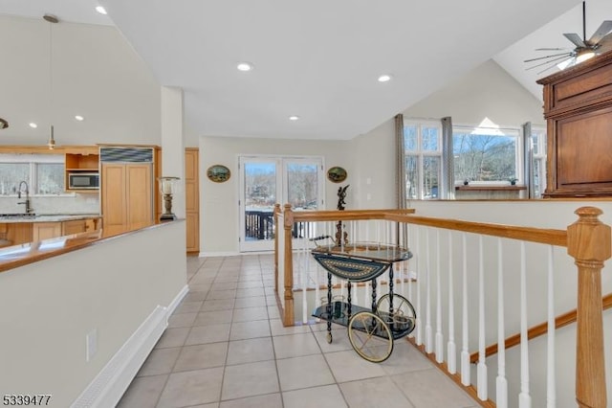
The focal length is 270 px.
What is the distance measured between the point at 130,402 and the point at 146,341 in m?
0.42

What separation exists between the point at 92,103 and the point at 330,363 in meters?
6.06

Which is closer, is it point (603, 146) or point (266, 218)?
point (603, 146)

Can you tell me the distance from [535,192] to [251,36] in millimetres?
7342

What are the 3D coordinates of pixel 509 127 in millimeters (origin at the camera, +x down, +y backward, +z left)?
(-1809, -6453, -4836)

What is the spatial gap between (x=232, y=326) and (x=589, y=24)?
714 cm

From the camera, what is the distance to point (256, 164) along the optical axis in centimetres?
557

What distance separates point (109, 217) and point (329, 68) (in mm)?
4818

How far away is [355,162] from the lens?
589cm

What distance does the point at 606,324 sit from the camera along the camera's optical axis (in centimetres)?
204

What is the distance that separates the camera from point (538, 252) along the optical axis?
8.79 feet

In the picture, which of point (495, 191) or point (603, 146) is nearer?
point (603, 146)

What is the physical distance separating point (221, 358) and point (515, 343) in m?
2.57

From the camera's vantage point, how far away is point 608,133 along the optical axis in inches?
89.6

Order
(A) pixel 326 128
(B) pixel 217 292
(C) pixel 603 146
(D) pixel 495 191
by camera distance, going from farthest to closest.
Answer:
(D) pixel 495 191 > (A) pixel 326 128 > (B) pixel 217 292 > (C) pixel 603 146

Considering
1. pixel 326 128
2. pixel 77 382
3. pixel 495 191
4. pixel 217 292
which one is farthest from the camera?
pixel 495 191

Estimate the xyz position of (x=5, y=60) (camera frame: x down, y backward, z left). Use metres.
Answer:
(-2.40, -4.56, 5.06)

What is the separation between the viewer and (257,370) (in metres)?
1.81

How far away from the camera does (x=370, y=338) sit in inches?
83.9

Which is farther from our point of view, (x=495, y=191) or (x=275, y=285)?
(x=495, y=191)

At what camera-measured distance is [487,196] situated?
6.32m

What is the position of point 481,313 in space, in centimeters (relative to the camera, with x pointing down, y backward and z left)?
(62, -153, -99)

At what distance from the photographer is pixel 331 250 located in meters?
2.13
